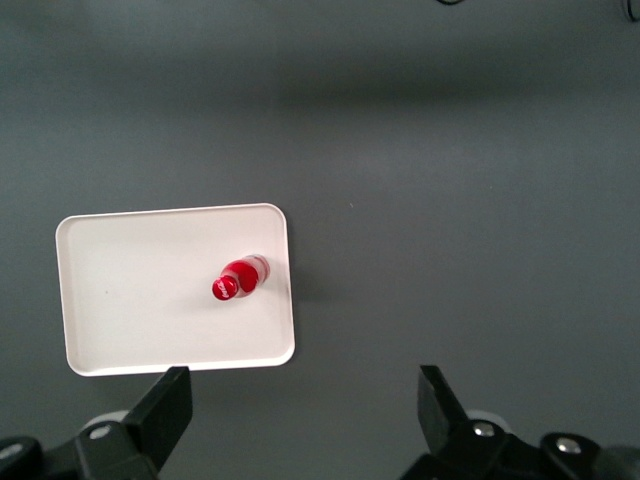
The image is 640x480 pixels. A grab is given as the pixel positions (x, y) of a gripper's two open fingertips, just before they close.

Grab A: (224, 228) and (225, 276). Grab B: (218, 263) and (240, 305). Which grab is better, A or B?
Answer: B

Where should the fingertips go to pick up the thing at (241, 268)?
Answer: [[226, 308], [243, 260]]

